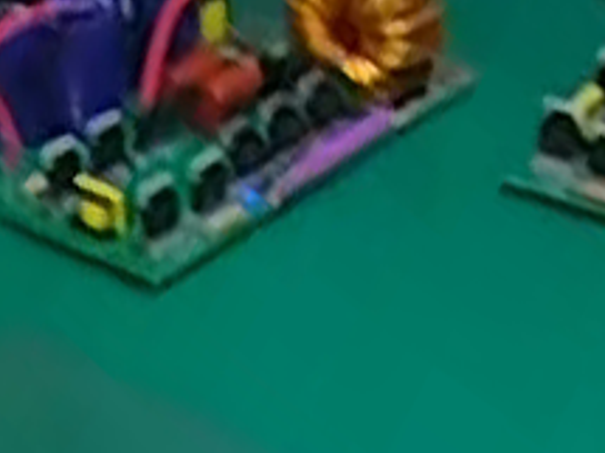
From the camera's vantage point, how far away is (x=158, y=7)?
30.57 inches

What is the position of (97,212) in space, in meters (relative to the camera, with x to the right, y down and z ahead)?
(-0.073, -0.005, 0.692)

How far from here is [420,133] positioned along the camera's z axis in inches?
30.51

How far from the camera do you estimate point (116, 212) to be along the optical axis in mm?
688

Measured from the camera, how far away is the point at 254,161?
2.351 feet

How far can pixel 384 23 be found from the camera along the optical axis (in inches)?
29.44

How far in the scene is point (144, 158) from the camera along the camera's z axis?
0.732 metres

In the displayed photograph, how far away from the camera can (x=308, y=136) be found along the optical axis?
0.742 meters

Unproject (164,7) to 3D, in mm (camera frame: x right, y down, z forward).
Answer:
(-54, -86, 765)

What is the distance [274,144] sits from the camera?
2.408 ft

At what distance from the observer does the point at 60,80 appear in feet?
2.441

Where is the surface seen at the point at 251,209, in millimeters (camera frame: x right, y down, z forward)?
(-18, -6, 700)
